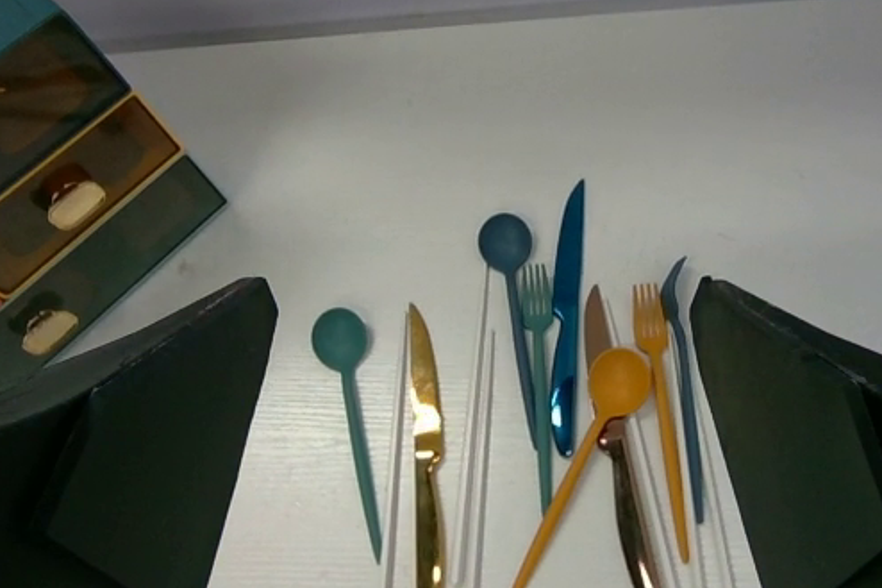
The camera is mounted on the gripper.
Prompt: If the orange spoon at (616, 378) should be pushed away from the teal spoon at (338, 331), do the fingers go on its left or right side in the camera image?
(A) right (B) left
Response: B

Prompt: Would it be wrong to say the gripper is to the right of the teal spoon at (338, 331) in the wrist camera image?
(A) yes (B) no
Response: B

Prompt: With the camera turning leftward, would whatever is at the centre of the current view leave the shot earlier or later than the orange spoon at (616, 378)?
(A) later (B) earlier
Response: A

